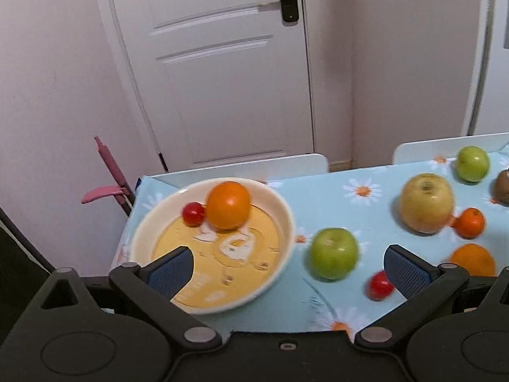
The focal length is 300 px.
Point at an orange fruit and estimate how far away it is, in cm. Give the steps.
Pixel: (228, 199)
Opposite edges: (225, 229), (231, 181)
Span in the image = sqrt((231 - 225)**2 + (229 - 181)**2) = 48 px
True span ~ 6.0 cm
Distance from the camera = focal length * true span / span in the image = 300 * 6.0 / 48 = 37.5 cm
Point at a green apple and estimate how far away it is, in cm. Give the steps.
Pixel: (333, 253)
Opposite edges: (333, 228), (333, 279)
Span in the image = 279 - 228 = 51 px
True span ~ 5.3 cm
Distance from the camera = focal length * true span / span in the image = 300 * 5.3 / 51 = 31.2 cm
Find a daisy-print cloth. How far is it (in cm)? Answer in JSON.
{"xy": [351, 204], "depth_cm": 39.5}
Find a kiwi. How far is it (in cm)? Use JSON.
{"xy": [507, 191], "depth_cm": 34.2}
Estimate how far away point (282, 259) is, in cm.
30.2
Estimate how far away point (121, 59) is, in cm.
106.9
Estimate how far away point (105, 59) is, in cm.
99.6
